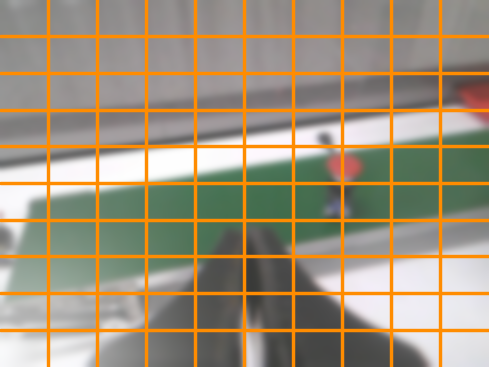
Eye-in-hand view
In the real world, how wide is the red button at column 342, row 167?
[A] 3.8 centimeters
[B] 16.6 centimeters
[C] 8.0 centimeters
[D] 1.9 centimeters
[A] 3.8 centimeters
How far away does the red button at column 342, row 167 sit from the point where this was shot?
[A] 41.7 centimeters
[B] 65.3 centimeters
[A] 41.7 centimeters
